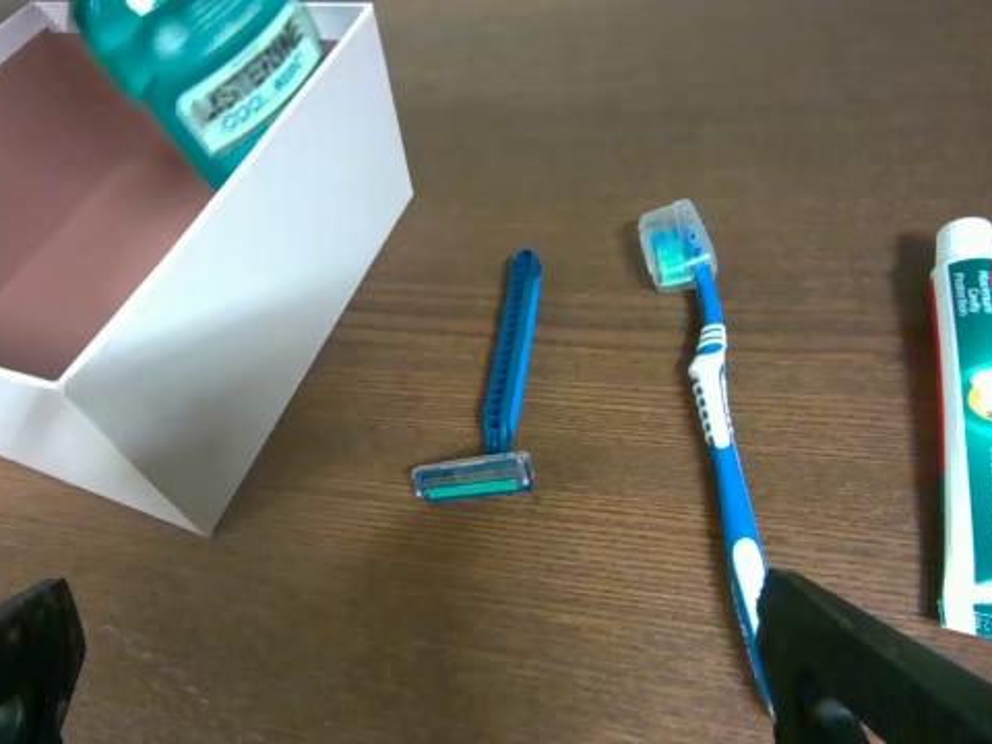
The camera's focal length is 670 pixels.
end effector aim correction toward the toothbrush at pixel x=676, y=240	right 10.6 cm, up 0.9 cm
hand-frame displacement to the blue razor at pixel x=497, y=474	right 3.0 cm, down 4.9 cm, forward 11.1 cm
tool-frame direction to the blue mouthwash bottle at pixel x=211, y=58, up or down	up
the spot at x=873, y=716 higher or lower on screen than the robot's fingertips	lower
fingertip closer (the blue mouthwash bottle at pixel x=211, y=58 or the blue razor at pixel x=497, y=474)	the blue razor
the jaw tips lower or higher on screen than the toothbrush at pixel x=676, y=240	lower
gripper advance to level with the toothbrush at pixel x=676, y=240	18.6 cm
